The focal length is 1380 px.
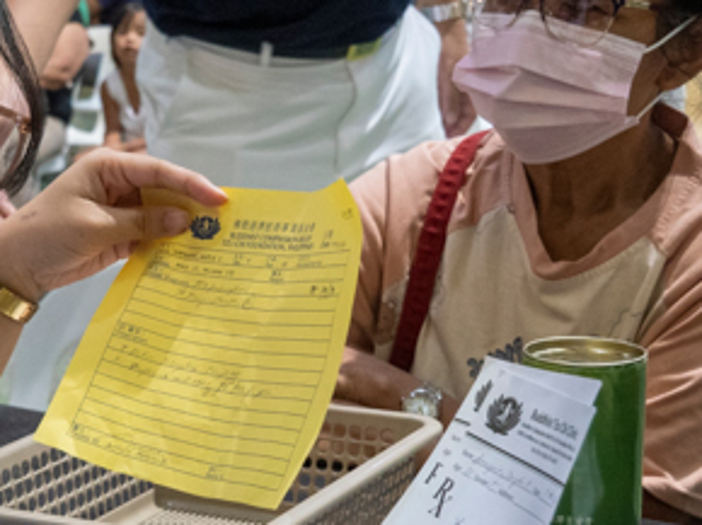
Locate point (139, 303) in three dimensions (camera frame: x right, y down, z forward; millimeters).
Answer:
(-159, 31, 1030)

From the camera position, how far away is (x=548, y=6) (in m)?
1.54

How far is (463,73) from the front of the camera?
162 cm

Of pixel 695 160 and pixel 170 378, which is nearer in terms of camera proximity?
pixel 170 378

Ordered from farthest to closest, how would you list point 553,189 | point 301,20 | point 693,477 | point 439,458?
point 301,20 → point 553,189 → point 693,477 → point 439,458

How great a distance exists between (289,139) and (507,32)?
624mm

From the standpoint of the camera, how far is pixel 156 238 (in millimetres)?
1069

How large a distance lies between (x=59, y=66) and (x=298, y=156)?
270cm

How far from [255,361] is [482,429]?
25cm

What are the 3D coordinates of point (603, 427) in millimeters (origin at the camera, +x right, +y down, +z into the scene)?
(172, 113, 971)

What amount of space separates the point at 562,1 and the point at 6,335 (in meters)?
0.72

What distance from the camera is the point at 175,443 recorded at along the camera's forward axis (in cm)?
93

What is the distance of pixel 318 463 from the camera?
1.18m

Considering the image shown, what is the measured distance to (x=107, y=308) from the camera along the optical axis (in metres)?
1.03

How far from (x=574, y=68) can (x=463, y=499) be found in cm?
87

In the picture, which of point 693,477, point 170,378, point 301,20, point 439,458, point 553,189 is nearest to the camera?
point 439,458

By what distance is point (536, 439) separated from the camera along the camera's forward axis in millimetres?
716

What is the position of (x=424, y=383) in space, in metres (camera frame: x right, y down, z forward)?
(0.07, 0.13, 1.44)

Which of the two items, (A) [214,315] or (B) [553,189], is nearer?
(A) [214,315]

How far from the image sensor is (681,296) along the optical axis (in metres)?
1.42

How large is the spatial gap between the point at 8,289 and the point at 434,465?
1.74ft

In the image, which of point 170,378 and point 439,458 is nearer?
point 439,458

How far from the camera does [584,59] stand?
152 centimetres
